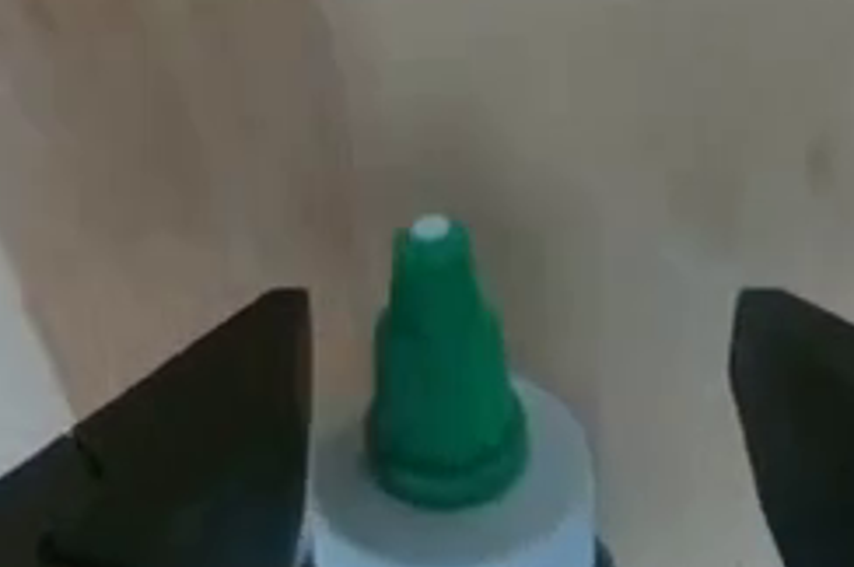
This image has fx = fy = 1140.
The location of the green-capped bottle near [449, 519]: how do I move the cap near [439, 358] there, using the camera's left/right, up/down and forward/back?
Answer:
right 0.001 m, down 0.014 m and forward 0.000 m
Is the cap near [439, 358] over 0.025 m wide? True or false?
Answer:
false
